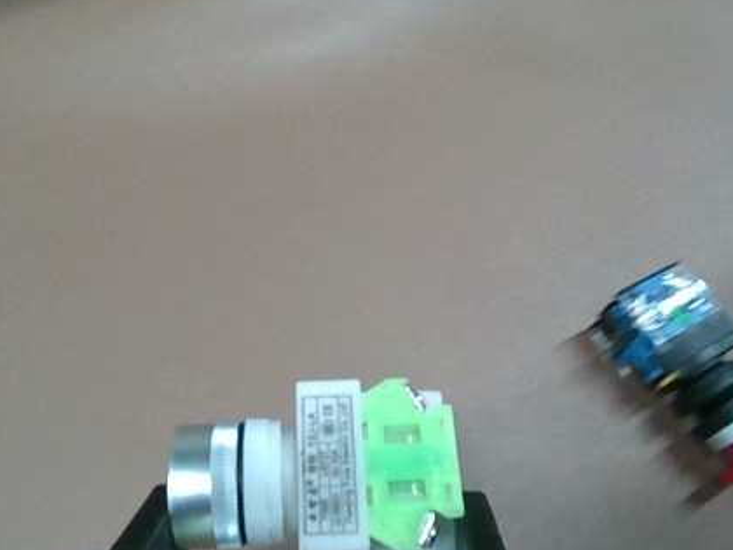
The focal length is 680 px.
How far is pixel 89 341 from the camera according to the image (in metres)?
0.247

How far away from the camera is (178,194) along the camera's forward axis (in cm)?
28.3

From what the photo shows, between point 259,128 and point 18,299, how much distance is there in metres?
0.124

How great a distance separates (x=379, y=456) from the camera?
14.1cm

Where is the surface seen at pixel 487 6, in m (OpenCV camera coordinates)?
(0.065, -0.145, 0.368)

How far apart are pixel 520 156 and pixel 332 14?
122 mm

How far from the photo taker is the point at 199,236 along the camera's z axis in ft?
0.902

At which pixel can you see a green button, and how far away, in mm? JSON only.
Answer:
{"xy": [328, 472], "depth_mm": 138}

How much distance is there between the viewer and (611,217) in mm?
308

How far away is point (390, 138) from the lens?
31.3 cm

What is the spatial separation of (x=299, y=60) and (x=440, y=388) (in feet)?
0.575

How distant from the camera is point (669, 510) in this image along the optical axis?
0.243 meters

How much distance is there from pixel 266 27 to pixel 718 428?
0.268m

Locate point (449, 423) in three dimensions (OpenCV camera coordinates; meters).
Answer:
(0.018, 0.032, 0.146)

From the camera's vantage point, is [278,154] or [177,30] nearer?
[278,154]

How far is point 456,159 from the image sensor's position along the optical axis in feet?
1.024

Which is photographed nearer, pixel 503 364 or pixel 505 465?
pixel 505 465

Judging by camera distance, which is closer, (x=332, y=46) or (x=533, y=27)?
(x=332, y=46)
